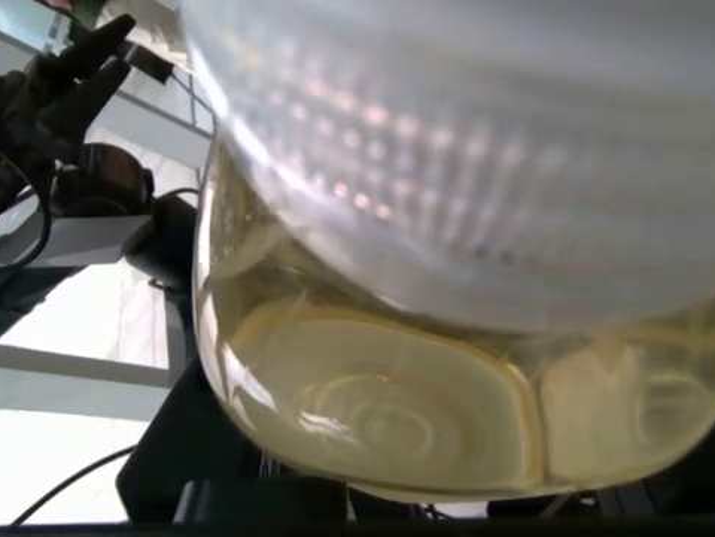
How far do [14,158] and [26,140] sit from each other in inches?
0.68

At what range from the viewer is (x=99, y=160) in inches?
17.50

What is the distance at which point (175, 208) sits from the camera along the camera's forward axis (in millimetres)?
509

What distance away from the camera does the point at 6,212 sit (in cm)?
41.5

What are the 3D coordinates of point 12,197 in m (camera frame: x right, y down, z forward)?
(-0.276, -0.057, 0.400)

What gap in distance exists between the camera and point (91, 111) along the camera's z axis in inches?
15.47

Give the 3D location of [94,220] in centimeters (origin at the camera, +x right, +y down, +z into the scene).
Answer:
(-23.4, -4.3, 44.4)

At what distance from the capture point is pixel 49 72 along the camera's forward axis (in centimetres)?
40.2

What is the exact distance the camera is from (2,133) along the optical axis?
37.3 centimetres

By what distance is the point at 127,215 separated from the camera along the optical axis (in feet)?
1.52

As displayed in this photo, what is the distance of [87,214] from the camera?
44.2 centimetres

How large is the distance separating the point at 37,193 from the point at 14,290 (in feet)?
0.36

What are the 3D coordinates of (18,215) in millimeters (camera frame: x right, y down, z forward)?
(-283, -44, 417)

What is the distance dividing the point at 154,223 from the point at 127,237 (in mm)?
32

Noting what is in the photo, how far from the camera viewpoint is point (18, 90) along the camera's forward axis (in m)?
0.38
